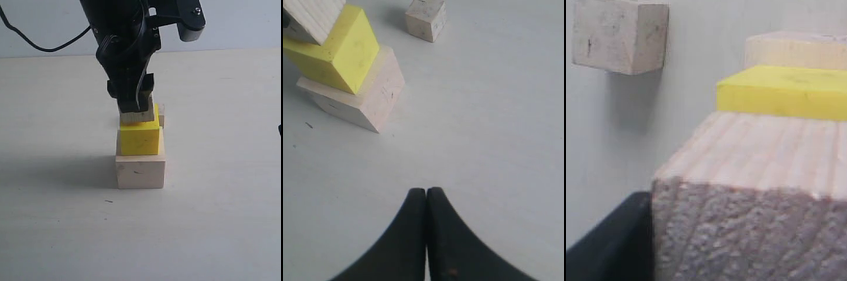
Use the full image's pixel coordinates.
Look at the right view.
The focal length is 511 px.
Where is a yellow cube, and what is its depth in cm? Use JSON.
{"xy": [813, 103], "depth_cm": 16.2}
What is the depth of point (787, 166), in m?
0.11
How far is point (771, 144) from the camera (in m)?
0.12
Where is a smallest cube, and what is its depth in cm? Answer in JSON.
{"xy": [621, 33], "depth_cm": 28.2}
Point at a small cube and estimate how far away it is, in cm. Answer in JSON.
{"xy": [771, 253], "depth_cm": 9.8}
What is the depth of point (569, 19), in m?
0.33
